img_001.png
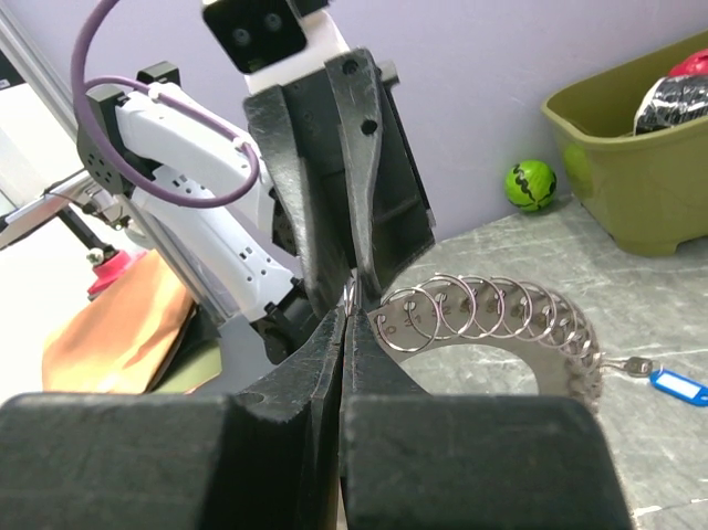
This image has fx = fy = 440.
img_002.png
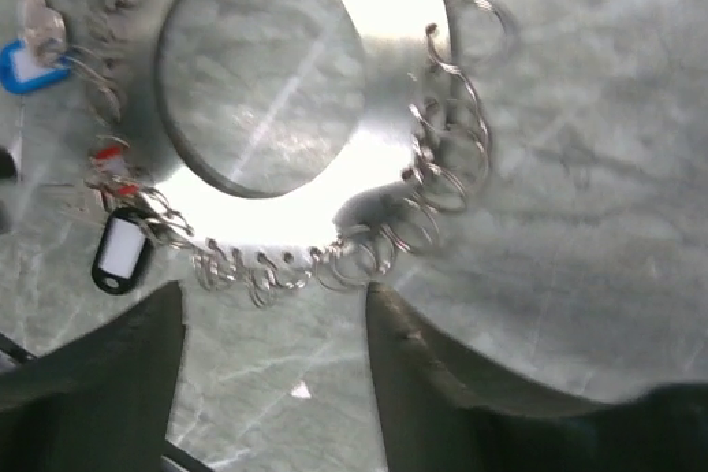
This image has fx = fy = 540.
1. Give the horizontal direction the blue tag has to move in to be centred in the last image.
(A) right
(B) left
(A)
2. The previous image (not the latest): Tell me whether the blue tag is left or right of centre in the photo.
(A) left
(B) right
(B)
